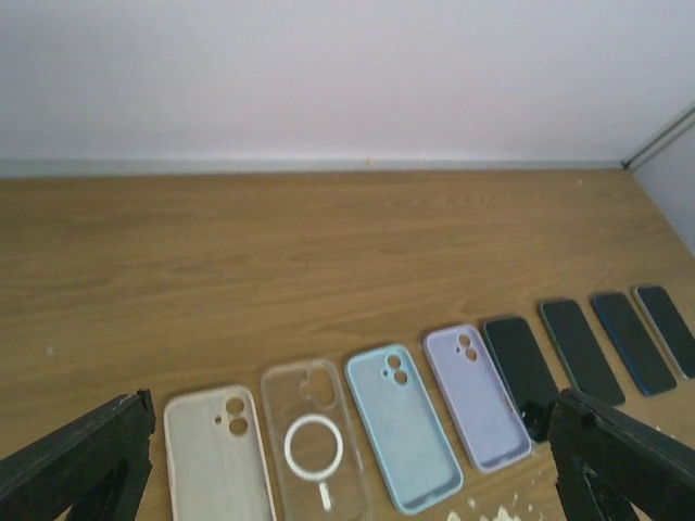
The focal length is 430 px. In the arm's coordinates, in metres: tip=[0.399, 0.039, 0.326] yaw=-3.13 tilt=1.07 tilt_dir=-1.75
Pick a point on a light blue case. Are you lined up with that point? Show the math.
Light blue case: pixel (416, 458)
Spot straight below the gripper: (226, 513)
Offset right in the picture ≈ 0.173 m
Offset up in the picture ≈ 0.049 m
Picture right, in the arm's axes = (cos(yaw), sin(yaw)) = (cos(-3.13), sin(-3.13)) = (-1.000, -0.012)
Picture up, in the arm's axes = (-sin(yaw), cos(yaw)) = (0.012, -1.000)
Move = offset right × picture right + offset up × picture up = 0.173 × (-1.000, -0.012) + 0.049 × (0.012, -1.000) = (-0.172, -0.051) m
Goal = tip + move = (0.399, 0.039) + (-0.172, -0.051) = (0.227, -0.012) m
Length of the move = √((-0.172)² + (-0.051)²) = 0.179 m
Lined up (within 0.02 m)? 0.179 ≥ 0.02, so no
